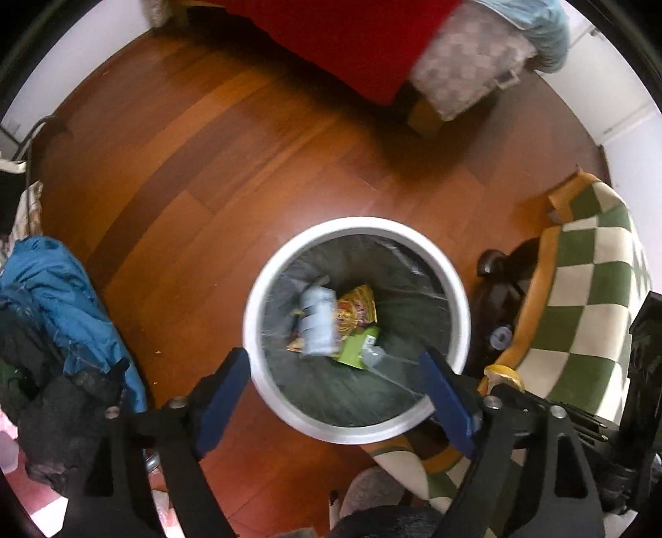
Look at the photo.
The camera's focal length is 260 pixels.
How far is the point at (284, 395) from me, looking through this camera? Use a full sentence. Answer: The estimated depth of the point at (284, 395) from the camera is 23.9 cm.
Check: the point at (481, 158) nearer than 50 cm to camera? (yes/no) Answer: no
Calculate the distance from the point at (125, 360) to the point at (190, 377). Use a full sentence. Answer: From the point at (125, 360) to the point at (190, 377) it is 14.7 cm.
